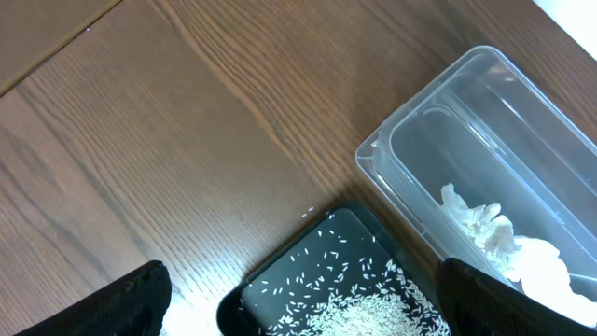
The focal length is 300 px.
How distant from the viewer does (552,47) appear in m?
0.359

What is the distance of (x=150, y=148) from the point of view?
0.354m

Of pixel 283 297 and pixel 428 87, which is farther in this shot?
pixel 428 87

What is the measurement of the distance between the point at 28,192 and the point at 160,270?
1.246 ft

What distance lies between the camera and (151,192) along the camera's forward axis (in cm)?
34.9

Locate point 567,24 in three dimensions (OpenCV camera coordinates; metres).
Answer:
(0.315, -0.169, 0.353)

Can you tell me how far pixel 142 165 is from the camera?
1.156 feet

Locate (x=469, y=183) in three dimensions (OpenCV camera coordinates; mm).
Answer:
(193, 17, 342)

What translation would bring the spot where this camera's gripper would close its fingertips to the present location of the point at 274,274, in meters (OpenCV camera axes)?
(-0.027, 0.083, 0.236)

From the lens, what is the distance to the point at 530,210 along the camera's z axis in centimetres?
33.8

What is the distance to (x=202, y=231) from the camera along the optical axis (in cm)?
34.3

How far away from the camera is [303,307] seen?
32.7cm

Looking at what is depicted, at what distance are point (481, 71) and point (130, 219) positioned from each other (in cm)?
44.6

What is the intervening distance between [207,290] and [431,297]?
0.245 metres

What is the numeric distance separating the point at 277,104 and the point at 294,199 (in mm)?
113

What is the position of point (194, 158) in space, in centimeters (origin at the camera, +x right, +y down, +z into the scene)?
(-12.3, -1.2, 35.2)

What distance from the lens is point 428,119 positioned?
35.1 cm

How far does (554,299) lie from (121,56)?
0.547 meters

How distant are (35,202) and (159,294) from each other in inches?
14.68

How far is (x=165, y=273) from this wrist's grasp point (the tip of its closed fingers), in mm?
41

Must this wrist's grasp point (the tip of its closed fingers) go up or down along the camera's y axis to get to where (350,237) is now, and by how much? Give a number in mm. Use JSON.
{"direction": "down", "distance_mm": 43}

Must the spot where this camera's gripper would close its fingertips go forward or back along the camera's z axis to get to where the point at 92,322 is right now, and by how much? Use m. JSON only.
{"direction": "back", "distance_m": 0.033}

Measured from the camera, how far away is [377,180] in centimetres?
34.4

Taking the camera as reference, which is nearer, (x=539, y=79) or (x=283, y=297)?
(x=283, y=297)
